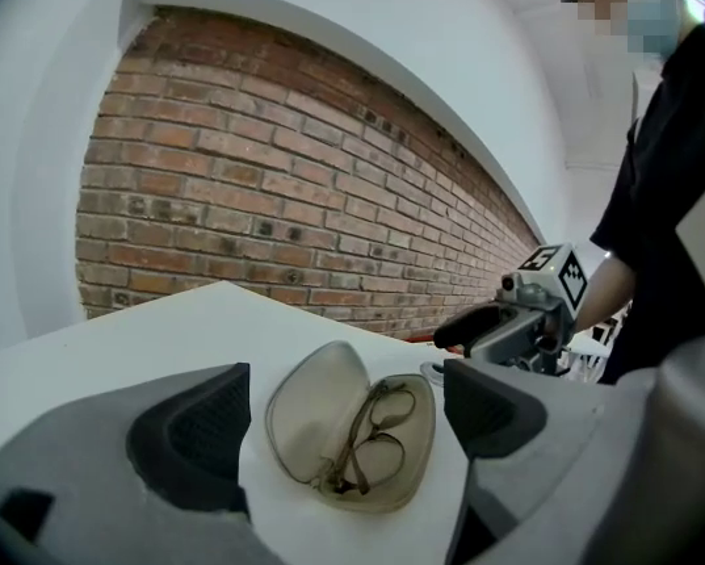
What's the z-distance of the point at (298, 149) from the camera?
1. 44.4 centimeters
2. 341.5 centimeters
3. 87.6 centimeters
4. 173.0 centimeters
-> 1
Has the point at (247, 243) got more than 20 centimeters of space between it and the camera?
1. No
2. Yes
-> 2
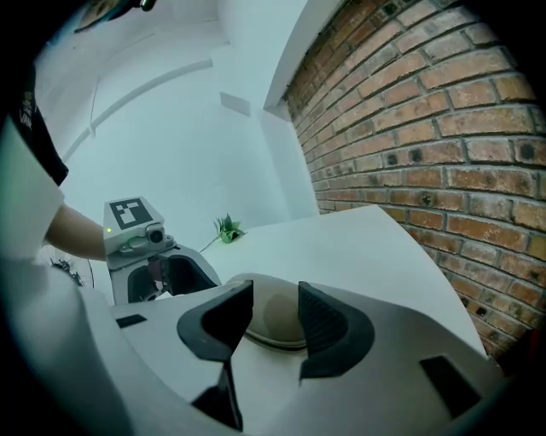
What's the z-distance of the point at (288, 157) from the camera?
1. 74.7 centimeters
2. 135.4 centimeters
-> 1
Has the point at (235, 230) got more than 85 centimeters of space between it and the camera?
1. No
2. Yes
-> 1
